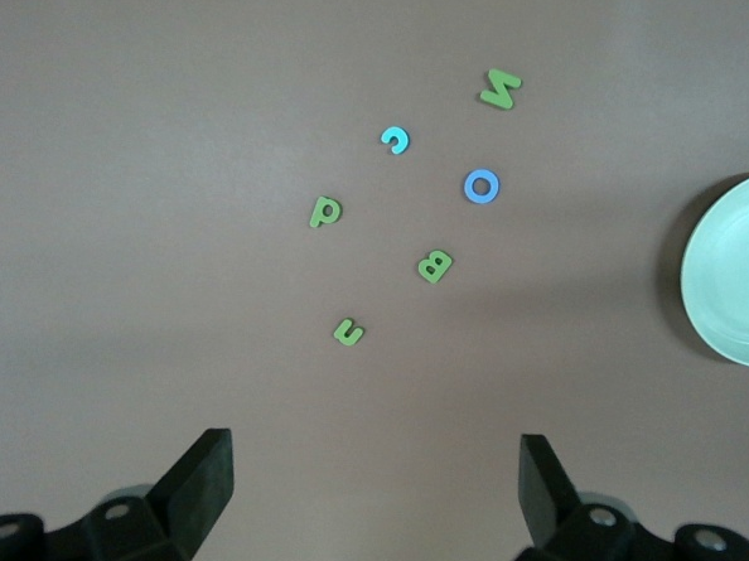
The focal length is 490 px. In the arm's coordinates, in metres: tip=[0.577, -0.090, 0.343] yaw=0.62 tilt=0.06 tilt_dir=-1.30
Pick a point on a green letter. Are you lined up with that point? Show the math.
Green letter: at (433, 267)
Going straight down, the gripper lands at: (404, 284)
Error right in the picture ≈ 0.029 m
Error up in the picture ≈ 0.017 m
Picture right, in the arm's axes = (cos(yaw), sin(yaw)) = (cos(0.62), sin(0.62)) = (0.814, 0.581)
Picture up, in the arm's axes = (-sin(yaw), cos(yaw)) = (-0.581, 0.814)
Move = error right * picture right + error up * picture up = 0.029 * (0.814, 0.581) + 0.017 * (-0.581, 0.814) = (0.014, 0.031) m
Target = tip + move = (0.577, -0.090) + (0.014, 0.031) = (0.591, -0.059) m
Length of the move = sqrt(0.014^2 + 0.031^2) = 0.034 m
Lined up (within 0.02 m)? 0.034 >= 0.02, so no
